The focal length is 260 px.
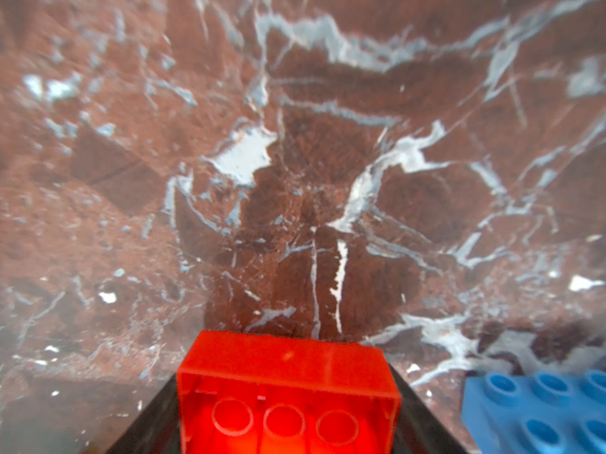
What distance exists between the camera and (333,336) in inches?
3.99

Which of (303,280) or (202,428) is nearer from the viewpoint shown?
(202,428)

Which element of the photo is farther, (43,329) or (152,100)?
(43,329)

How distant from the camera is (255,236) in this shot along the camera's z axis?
90 mm

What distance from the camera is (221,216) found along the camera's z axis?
88 mm

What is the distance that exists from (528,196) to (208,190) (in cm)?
10.2

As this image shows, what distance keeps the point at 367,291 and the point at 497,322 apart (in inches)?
1.87

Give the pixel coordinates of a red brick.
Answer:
(285,366)

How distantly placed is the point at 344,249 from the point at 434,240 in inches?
1.18

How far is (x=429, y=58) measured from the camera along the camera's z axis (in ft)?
0.25

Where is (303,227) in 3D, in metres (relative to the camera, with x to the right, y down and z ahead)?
(0.000, 0.000, 0.089)

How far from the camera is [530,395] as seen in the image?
0.317 ft

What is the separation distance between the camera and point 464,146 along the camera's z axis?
82mm

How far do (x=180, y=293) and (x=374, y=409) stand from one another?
0.07 metres

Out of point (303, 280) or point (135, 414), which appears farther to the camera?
point (135, 414)

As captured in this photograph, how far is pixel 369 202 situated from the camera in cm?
8.6

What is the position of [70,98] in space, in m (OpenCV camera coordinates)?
(-0.075, -0.039, 0.077)

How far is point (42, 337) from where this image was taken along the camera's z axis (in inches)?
4.08
